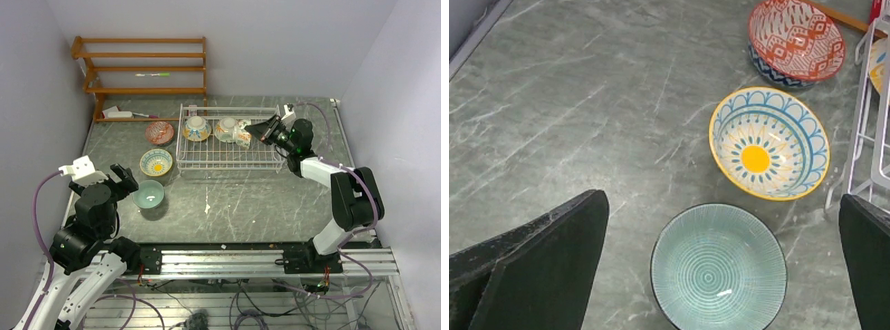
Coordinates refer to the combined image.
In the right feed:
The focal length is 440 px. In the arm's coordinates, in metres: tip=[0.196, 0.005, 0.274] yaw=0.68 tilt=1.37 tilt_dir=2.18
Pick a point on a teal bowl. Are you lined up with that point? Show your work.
Teal bowl: at (718, 272)
Going straight down, the gripper lands at: (638, 308)
Offset right in the image ≈ 0.066 m
Offset up in the image ≈ 0.033 m
Image right, in the arm's axes = (cos(yaw), sin(yaw)) = (cos(0.68), sin(0.68)) = (0.778, 0.629)
Image up, in the arm's axes = (-sin(yaw), cos(yaw)) = (-0.629, 0.778)
Move = offset right × image right + offset up × image up = 0.066 × (0.778, 0.629) + 0.033 × (-0.629, 0.778) = (0.031, 0.067) m
Target = tip + move = (0.196, 0.005) + (0.031, 0.067) = (0.227, 0.072) m
Distance to move = √(0.031² + 0.067²) = 0.074 m
Lined up (within 0.02 m)? 0.074 ≥ 0.02, so no
